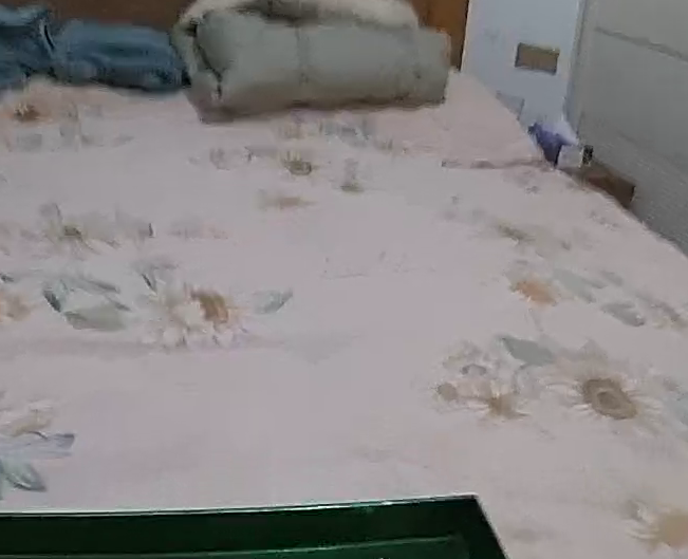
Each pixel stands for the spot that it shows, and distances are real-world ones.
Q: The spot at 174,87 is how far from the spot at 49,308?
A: 33.1 in
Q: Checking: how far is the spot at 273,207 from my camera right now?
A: 32.1 in
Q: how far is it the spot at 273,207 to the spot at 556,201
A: 20.8 in
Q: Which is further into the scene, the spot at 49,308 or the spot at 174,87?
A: The spot at 174,87
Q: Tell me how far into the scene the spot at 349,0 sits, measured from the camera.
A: 51.2 in
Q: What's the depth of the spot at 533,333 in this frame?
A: 24.3 in
